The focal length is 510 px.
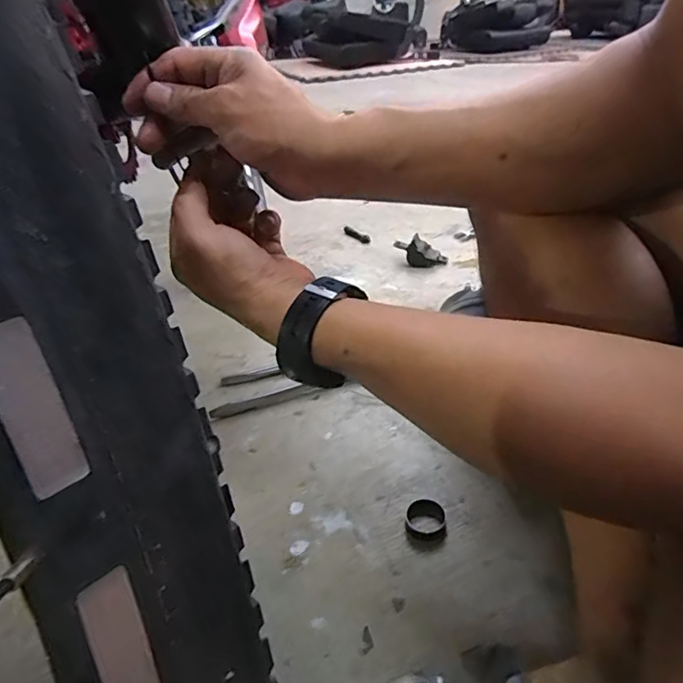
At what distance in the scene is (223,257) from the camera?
32.6cm

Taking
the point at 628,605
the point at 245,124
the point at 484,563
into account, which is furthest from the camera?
the point at 484,563

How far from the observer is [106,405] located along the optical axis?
4.96 inches

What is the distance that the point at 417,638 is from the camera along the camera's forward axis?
0.33m

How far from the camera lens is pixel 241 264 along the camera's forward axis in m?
0.33

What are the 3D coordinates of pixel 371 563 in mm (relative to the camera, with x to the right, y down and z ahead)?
(22, 162, 375)

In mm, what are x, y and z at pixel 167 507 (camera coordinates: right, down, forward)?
(-46, 44, 139)

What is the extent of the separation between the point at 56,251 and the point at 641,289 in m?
0.36

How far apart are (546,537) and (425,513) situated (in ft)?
0.30

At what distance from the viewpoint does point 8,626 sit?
36.2 centimetres

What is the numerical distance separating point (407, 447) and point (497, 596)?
0.15 meters

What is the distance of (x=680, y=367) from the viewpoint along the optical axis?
0.718 ft

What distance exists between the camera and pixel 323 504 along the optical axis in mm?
423

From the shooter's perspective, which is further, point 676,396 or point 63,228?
point 676,396

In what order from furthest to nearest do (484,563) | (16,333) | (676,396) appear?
(484,563) → (676,396) → (16,333)

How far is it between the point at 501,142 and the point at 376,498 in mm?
286

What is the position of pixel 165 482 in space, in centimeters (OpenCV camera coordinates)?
(-4.7, 3.8, 13.9)

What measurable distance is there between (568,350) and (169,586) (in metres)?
0.20

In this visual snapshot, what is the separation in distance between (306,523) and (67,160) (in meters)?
0.35

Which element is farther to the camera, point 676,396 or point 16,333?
point 676,396

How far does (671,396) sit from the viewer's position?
204mm

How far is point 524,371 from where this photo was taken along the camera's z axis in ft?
0.77

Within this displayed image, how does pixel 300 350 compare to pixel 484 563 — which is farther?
pixel 484 563
